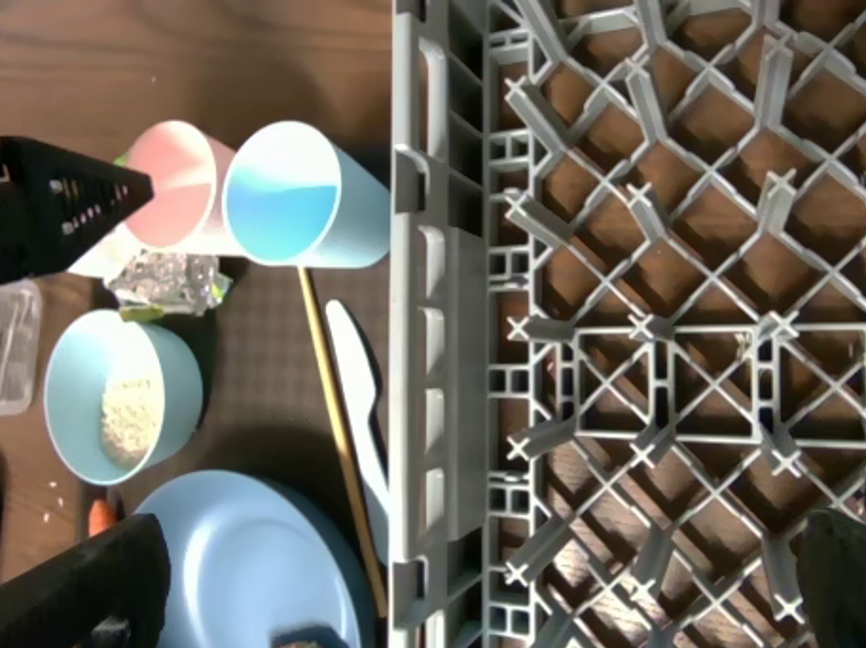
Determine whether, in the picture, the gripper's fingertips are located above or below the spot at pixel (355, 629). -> above
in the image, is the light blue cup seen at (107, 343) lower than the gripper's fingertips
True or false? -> false
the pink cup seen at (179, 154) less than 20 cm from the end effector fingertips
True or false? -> false
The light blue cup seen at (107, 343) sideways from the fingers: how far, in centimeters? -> left by 27.9 cm
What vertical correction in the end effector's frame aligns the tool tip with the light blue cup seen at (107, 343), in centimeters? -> down by 11.8 cm
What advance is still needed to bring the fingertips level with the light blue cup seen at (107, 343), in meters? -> 0.329 m
